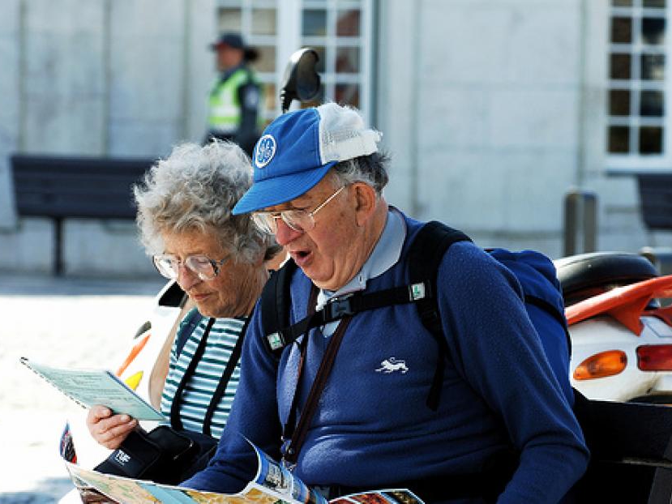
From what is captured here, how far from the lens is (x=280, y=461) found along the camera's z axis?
5101 mm

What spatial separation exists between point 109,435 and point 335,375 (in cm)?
87

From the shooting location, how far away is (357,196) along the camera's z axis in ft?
16.0

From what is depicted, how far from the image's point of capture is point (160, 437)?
18.1 ft

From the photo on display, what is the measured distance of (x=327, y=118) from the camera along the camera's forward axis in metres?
4.79

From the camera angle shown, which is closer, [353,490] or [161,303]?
[353,490]

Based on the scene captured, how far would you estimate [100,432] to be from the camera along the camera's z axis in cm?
549

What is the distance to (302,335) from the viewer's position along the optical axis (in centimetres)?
492

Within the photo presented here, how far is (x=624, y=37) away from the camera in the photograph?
24868 mm

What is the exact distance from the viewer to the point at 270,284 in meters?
5.17

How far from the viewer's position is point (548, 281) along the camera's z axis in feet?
16.3

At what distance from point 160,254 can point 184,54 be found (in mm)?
17829

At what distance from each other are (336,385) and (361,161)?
46cm

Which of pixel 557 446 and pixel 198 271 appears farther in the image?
pixel 198 271

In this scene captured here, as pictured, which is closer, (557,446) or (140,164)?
(557,446)

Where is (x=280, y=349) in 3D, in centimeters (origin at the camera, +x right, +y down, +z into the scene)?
(-11, 20, 503)

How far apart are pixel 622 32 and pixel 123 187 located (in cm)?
564

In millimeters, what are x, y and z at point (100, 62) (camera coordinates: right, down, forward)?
(-2292, -1845, 23742)

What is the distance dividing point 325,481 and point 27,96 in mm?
19434

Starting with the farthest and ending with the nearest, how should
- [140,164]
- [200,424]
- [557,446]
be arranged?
[140,164]
[200,424]
[557,446]

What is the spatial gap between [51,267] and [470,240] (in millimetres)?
19686

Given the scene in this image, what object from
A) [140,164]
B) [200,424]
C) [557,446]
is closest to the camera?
[557,446]

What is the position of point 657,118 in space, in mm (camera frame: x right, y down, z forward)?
(3299, -1370, 25009)
